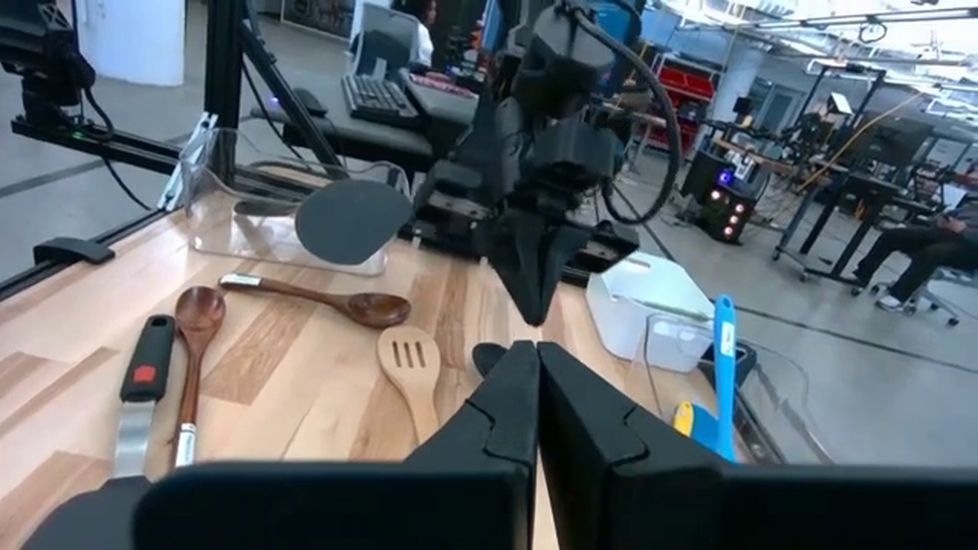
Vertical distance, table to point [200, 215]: 4.1 cm
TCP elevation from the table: 25.0 cm
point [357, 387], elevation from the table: 0.0 cm
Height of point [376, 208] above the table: 11.0 cm
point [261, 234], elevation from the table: 3.5 cm
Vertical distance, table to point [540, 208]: 21.1 cm
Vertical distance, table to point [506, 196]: 21.2 cm
